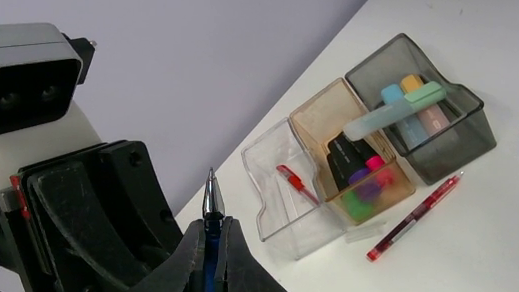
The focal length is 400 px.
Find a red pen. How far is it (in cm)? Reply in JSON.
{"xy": [425, 206], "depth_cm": 37.9}
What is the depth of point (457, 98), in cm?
37.7
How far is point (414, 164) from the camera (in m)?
0.365
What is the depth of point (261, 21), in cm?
61.4
